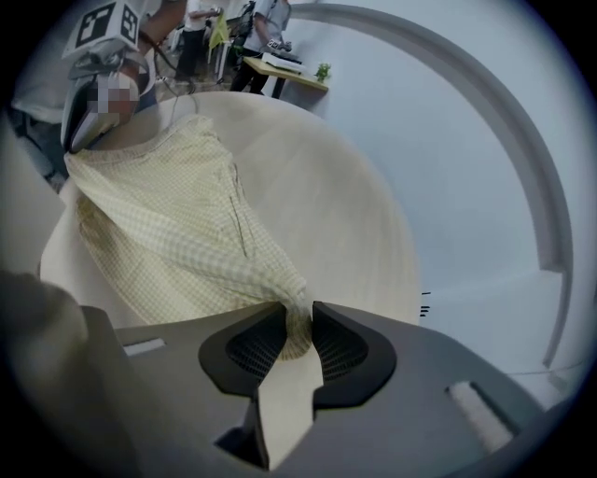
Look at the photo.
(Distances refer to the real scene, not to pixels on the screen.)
1. how far between point 376,131 and point 378,157
~0.180 m
2. depth of point 378,157
~0.804 m
3. delta depth point 376,131 vs point 346,280?
~0.506 m
4. What distance is there between point 346,280 and point 399,271?
~0.199 m
5. Distance between point 409,271 and point 410,182 please
~0.648 m
6. How far back from the lens is point 410,182?
~0.690 m
7. please estimate depth for point 409,271
~0.343 m
